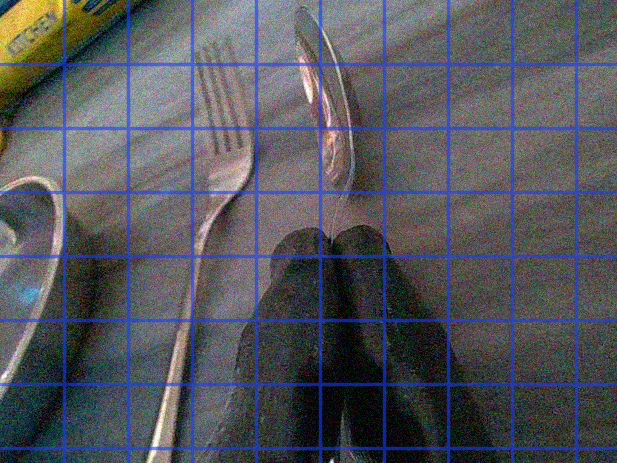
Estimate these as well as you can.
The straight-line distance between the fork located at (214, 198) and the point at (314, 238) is 6.1cm.
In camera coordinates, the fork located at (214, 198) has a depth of 14.2cm.
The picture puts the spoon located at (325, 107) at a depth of 12.5cm.
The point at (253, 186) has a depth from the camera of 13.4cm.
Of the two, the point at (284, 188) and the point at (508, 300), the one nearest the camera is the point at (508, 300).
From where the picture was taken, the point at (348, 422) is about 7.1cm away.
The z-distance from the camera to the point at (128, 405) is 11.7cm.
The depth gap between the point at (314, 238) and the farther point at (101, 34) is 22.6cm.
